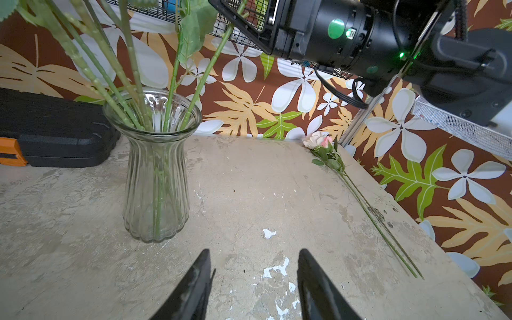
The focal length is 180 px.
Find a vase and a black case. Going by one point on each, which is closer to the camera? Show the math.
Vase: at (155, 211), depth ≈ 26.0 cm
Black case: at (64, 134), depth ≈ 31.6 cm
Depths: 26.0 < 31.6
Answer: vase
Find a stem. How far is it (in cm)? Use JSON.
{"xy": [43, 10], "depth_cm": 10.5}
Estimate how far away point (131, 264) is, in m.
0.268
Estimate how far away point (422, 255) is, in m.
0.487
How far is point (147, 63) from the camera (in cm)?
42.8
